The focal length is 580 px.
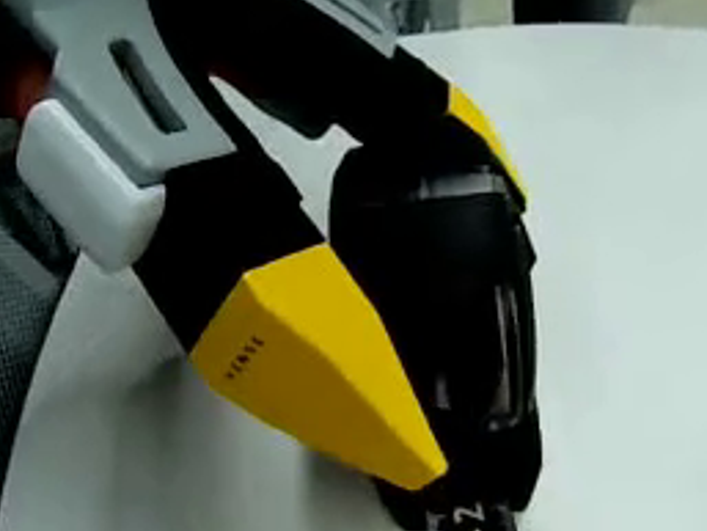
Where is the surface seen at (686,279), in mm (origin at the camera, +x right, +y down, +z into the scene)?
(135, 3, 211)

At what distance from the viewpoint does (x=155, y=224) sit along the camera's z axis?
9.5 centimetres

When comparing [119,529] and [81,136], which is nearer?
[81,136]

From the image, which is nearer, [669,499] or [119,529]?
[669,499]

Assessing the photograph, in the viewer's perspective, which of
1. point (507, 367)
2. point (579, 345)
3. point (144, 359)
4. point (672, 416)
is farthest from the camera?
point (144, 359)

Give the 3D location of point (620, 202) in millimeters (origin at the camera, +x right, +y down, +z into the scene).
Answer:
(125, -33, 258)

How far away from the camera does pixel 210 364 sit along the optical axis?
0.101 metres

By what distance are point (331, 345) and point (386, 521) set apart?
92 mm

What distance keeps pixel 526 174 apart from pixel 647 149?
0.076 metres

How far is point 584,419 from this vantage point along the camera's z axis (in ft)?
0.568

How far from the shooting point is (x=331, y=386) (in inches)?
3.73

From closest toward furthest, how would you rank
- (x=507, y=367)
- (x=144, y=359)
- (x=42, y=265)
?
(x=507, y=367), (x=144, y=359), (x=42, y=265)

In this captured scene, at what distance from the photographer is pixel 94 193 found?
3.54 inches

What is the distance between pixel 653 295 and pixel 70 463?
0.242m

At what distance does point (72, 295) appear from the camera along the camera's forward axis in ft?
0.954

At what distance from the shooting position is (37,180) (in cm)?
9.5

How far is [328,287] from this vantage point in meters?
0.100

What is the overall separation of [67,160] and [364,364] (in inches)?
2.46

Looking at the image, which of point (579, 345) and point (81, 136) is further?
point (579, 345)

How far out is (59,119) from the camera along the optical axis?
9.1 cm

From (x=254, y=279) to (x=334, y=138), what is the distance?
0.284 metres

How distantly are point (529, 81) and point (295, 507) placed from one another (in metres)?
0.326

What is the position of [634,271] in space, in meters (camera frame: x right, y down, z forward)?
(0.115, 0.000, 0.221)
